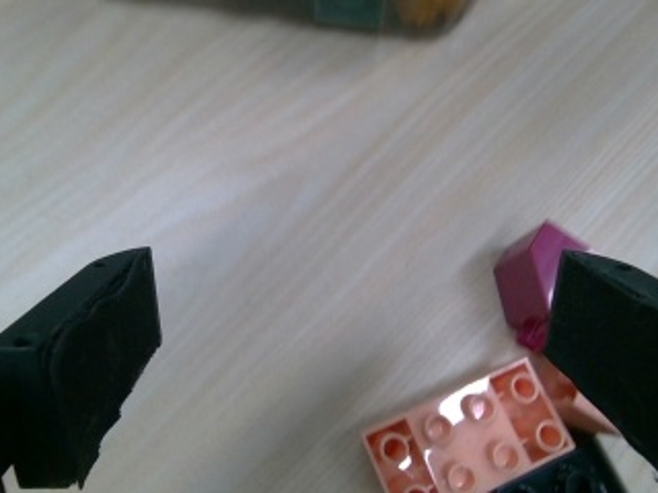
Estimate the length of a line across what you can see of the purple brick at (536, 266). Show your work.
Physical size ≈ 4.2 cm
Edge pixels: (510, 325), (555, 226)
Size in pixels = √((555 - 510)² + (325 - 226)²) = 109 px
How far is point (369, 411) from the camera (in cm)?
16.6
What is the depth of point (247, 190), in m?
0.192
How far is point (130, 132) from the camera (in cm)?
19.9
